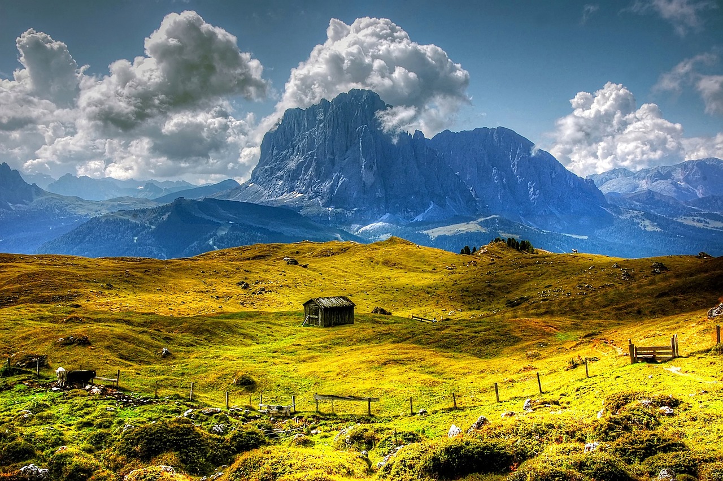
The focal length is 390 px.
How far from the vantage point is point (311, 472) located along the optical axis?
18.8 m

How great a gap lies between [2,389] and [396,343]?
171 ft

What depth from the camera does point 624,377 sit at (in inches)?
1195

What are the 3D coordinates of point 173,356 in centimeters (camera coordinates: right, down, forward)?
(-2831, 1754, 5919)

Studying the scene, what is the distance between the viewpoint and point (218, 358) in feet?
198

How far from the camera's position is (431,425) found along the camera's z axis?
93.4 ft

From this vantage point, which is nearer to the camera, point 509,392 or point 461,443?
point 461,443

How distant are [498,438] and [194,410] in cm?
2232

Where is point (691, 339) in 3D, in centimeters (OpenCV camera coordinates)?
(3266, 983, 3884)

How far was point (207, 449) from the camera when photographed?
72.8 ft

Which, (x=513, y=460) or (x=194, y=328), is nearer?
(x=513, y=460)

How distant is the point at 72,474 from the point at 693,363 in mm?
40706

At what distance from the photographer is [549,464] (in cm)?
1694

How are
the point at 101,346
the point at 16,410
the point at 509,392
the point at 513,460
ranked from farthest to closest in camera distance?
the point at 101,346
the point at 509,392
the point at 16,410
the point at 513,460

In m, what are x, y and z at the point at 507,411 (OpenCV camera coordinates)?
(10.38, 12.16, 27.91)

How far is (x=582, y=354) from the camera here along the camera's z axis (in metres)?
48.5

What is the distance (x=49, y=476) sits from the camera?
18.3 meters

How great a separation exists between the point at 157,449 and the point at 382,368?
35.4 metres

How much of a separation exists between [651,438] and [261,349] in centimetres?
5995

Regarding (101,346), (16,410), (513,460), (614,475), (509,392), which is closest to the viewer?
(614,475)

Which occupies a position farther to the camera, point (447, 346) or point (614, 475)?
point (447, 346)

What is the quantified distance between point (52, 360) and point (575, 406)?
189ft

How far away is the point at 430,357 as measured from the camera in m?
58.1
